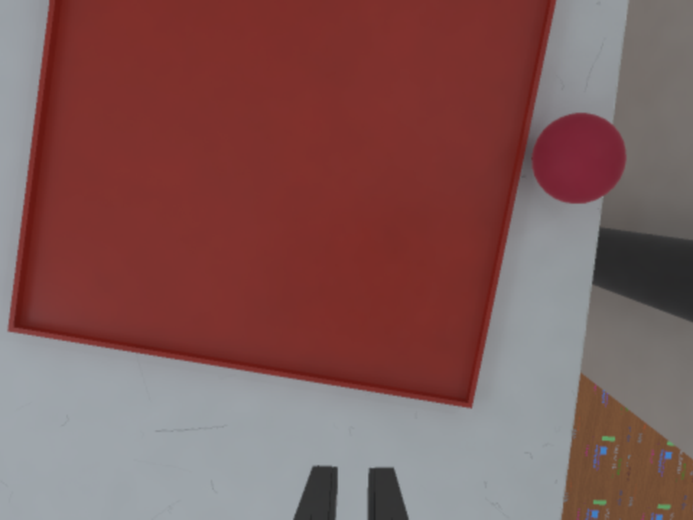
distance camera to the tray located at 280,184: 15.2 inches
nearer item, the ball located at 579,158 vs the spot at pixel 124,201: the ball located at 579,158
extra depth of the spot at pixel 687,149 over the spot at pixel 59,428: 17.3 inches
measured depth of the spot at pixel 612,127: 13.5 inches
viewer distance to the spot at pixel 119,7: 14.8 inches
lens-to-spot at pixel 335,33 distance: 14.8 inches
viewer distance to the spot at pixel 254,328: 15.6 inches
